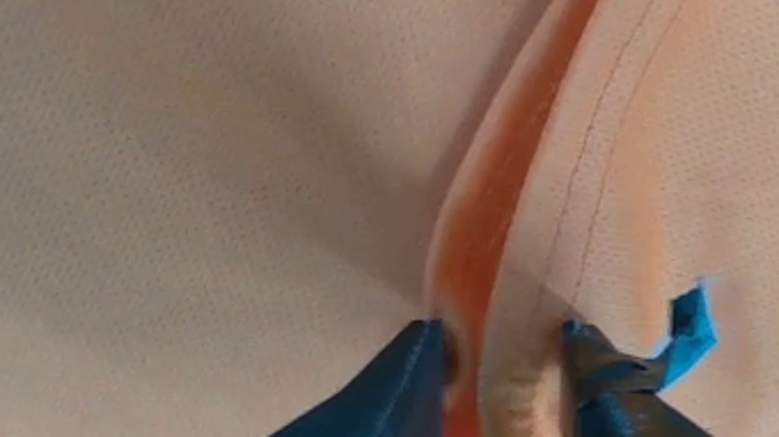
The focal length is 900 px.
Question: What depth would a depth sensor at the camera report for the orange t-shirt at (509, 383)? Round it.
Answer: Roughly 15cm from the viewpoint.

